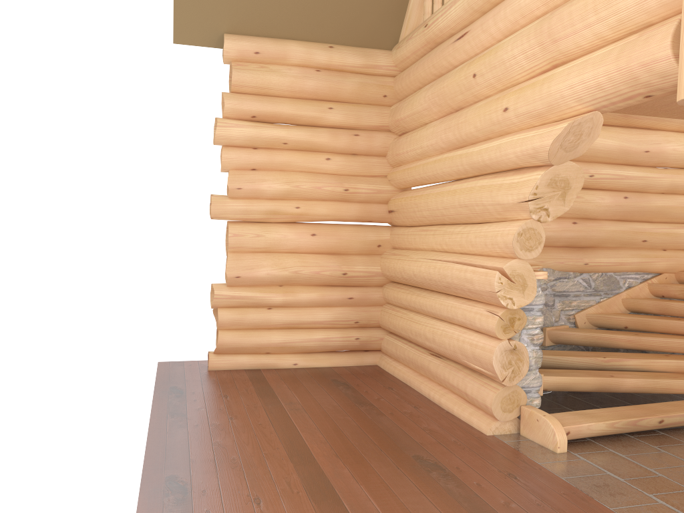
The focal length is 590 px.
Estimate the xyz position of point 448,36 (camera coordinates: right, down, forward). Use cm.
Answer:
(122, -252, 679)

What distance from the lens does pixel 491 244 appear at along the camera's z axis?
5.64 metres

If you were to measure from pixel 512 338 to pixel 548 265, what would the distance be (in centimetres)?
177

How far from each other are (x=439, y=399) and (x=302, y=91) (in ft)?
14.2

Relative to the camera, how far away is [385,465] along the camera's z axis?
4.66 m

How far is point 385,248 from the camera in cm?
836

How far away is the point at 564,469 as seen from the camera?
465cm

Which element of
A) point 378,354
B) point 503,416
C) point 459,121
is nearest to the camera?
point 503,416

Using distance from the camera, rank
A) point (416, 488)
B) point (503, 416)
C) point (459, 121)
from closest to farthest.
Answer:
point (416, 488)
point (503, 416)
point (459, 121)

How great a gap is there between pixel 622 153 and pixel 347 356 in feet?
14.3

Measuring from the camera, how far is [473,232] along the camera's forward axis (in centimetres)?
602

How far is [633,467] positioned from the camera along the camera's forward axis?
15.5ft

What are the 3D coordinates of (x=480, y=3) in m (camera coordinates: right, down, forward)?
(1.39, -2.53, 5.93)

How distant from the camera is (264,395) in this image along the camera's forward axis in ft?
21.8

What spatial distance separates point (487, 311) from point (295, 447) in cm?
216

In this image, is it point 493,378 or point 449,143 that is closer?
point 493,378

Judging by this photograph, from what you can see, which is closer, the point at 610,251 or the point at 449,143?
the point at 449,143

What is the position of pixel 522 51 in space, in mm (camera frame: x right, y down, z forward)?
(1532, -1748, 5041)

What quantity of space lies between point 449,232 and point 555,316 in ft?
5.70

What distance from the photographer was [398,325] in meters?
7.67

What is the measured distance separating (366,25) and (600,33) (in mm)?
4311

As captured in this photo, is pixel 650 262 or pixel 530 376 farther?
pixel 650 262

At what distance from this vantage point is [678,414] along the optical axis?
5.57 metres
